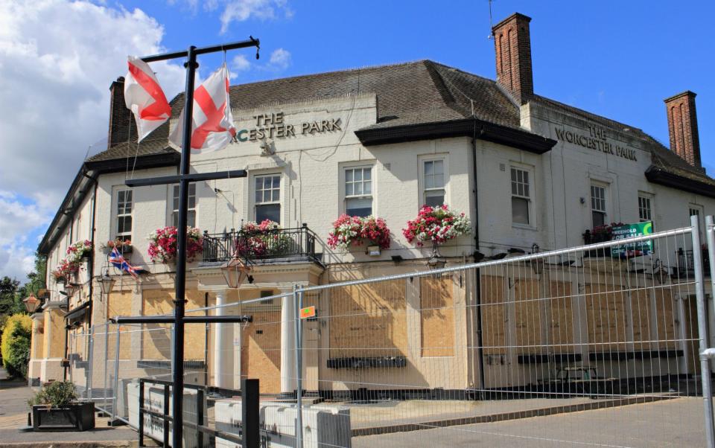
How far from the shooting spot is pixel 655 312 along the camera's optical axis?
4672mm

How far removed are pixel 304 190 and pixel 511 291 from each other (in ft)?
40.8

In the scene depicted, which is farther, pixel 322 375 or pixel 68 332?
pixel 68 332

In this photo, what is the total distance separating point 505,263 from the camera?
5535 mm

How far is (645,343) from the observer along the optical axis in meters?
4.58

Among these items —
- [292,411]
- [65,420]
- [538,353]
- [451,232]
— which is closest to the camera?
[538,353]

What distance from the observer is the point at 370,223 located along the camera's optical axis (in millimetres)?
16781

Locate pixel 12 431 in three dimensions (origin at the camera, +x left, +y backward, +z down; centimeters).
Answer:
(653, -1238, 393)

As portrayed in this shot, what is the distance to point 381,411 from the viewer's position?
6281mm

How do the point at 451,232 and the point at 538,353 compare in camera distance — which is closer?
the point at 538,353

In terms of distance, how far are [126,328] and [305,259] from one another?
465 centimetres

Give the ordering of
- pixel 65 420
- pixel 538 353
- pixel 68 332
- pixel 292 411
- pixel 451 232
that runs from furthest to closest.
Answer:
1. pixel 68 332
2. pixel 451 232
3. pixel 65 420
4. pixel 292 411
5. pixel 538 353

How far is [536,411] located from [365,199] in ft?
41.8

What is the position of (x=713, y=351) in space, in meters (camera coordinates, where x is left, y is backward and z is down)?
(-2.14, -3.93, 0.77)

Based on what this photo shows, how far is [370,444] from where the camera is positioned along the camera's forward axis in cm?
696

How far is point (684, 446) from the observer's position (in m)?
4.84

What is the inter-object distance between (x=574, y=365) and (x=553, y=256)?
100 cm

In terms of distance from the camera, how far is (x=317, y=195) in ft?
58.4

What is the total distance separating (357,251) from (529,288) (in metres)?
11.6

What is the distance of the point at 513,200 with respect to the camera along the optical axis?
17719 millimetres

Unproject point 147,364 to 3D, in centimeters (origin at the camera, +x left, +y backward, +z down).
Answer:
(400, -1245, 267)

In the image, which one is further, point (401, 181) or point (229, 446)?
point (401, 181)

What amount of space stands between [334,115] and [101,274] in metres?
8.61
